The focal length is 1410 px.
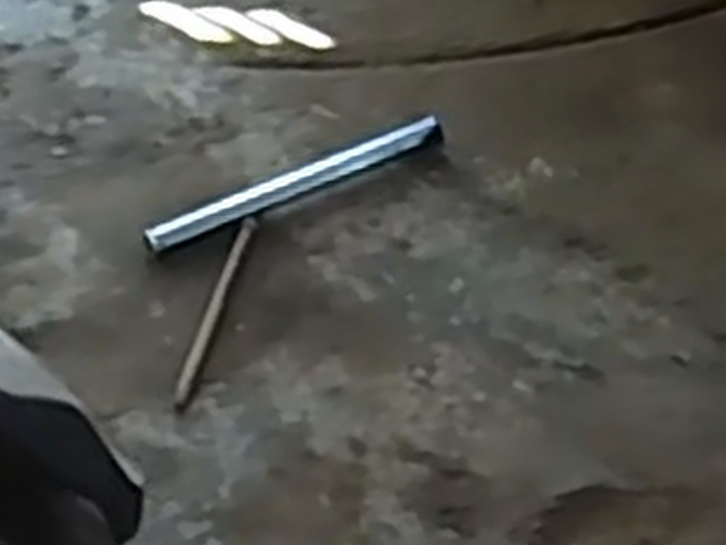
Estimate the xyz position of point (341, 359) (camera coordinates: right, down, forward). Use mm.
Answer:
(-20, 78, 1271)

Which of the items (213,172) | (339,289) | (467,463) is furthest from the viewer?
(213,172)

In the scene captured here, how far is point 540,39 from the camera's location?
63.19 inches

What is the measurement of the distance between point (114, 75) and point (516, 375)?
64.7 cm

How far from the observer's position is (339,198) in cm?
143.2

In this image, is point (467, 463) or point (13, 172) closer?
point (467, 463)

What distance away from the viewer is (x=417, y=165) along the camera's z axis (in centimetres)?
146.5

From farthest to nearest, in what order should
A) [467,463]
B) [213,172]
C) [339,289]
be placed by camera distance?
[213,172], [339,289], [467,463]

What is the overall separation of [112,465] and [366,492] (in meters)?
0.57

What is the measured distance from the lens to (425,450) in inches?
46.64

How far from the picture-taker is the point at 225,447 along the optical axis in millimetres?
1195

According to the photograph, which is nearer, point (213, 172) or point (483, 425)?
point (483, 425)

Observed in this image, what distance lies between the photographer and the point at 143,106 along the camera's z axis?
5.173ft

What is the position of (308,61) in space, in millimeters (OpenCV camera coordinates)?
(-64, -244, 1627)

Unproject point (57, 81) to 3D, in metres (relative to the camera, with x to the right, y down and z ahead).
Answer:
(-0.350, -0.219, 1.601)

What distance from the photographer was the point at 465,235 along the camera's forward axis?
1392mm

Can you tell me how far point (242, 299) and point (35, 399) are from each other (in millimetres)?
752

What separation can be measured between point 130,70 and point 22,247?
311mm

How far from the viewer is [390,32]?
1.64 meters

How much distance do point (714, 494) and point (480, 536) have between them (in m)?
0.19

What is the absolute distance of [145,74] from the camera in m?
1.62

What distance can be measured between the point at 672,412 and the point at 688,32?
1.869 feet

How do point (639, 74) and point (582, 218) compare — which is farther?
point (639, 74)
